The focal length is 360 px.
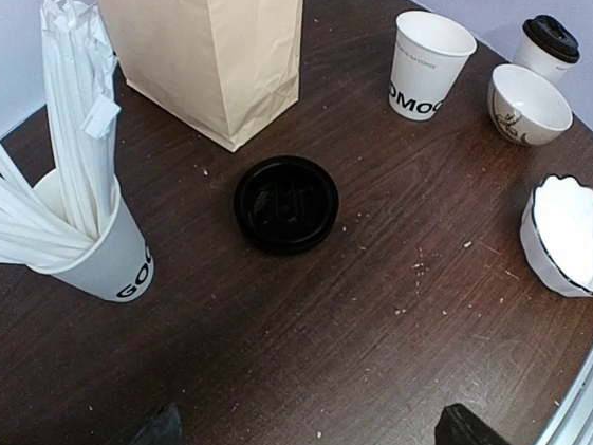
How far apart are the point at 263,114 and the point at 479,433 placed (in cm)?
35.1

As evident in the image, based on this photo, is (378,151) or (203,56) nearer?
(203,56)

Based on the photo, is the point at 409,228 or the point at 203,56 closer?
the point at 203,56

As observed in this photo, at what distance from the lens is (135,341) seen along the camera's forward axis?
0.894 ft

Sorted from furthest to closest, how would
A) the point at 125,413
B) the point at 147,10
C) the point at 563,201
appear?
the point at 563,201 → the point at 147,10 → the point at 125,413

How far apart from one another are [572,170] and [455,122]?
184 millimetres

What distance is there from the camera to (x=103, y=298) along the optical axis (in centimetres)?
27.0

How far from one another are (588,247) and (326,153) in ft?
1.053

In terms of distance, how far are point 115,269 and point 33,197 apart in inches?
3.27

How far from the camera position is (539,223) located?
12.44 inches

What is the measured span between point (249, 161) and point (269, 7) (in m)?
0.157

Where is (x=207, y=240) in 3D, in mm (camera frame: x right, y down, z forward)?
(-82, 16, 320)

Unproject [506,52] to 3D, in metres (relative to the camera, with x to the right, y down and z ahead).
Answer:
(0.375, -0.313, 0.517)

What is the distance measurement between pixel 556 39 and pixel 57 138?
1.751 feet

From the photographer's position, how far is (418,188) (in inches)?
13.86

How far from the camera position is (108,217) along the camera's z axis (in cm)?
20.7

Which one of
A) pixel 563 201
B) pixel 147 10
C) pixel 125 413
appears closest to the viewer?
pixel 125 413

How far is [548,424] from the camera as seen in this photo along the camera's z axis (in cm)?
23.3

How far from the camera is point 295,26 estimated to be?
0.302m

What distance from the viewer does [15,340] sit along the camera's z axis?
264 millimetres

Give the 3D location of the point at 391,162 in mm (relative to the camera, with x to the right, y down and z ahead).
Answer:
(101, -65, 368)

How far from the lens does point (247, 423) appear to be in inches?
9.61

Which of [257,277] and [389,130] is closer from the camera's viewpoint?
[257,277]
